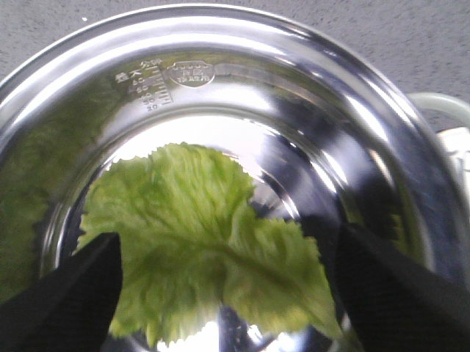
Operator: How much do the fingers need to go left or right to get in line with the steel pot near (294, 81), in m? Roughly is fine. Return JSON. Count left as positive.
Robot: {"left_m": -0.04}
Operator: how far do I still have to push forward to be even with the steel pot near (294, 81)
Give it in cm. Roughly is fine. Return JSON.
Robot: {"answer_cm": 10}
